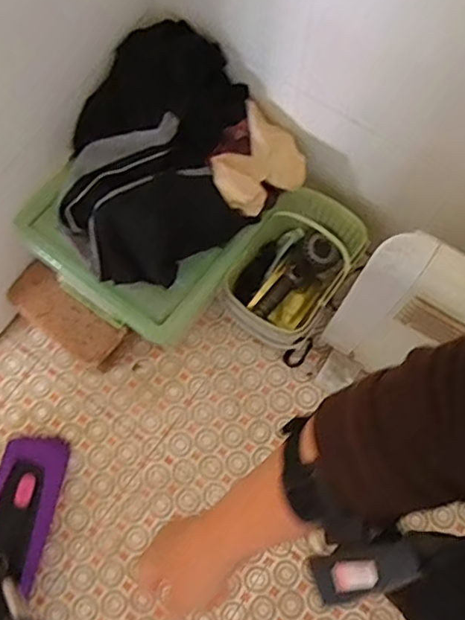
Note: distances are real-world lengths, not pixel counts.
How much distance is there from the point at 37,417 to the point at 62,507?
190 mm

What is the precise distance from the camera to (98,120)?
106.2 cm

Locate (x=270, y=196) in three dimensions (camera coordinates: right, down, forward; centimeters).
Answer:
(6.7, -19.9, 102.5)

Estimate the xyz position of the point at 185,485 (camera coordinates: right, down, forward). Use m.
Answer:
(-0.096, 0.355, 1.168)

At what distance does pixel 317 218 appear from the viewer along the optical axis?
116.8 centimetres

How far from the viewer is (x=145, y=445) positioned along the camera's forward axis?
1.188 m

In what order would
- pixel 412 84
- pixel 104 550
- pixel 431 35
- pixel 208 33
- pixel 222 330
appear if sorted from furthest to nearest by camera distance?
pixel 222 330, pixel 104 550, pixel 208 33, pixel 412 84, pixel 431 35

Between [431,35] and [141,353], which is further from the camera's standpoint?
[141,353]

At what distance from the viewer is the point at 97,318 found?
1139 mm

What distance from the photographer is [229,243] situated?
1045mm

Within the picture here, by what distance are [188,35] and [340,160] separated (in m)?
0.354

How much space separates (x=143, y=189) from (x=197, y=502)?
62.3 centimetres

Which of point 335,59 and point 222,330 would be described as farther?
point 222,330

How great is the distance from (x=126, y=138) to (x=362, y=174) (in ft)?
1.447

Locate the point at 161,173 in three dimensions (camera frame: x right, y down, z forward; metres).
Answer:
(-0.118, -0.226, 0.967)

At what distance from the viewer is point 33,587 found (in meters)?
1.094

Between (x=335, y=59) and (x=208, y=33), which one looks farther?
(x=208, y=33)

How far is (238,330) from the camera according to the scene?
4.140ft

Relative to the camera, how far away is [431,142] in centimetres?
96.6

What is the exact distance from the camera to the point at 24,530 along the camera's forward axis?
3.587ft

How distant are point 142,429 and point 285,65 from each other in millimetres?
745

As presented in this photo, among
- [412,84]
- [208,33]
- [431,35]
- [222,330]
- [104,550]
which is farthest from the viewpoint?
[222,330]

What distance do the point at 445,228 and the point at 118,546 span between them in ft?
2.873
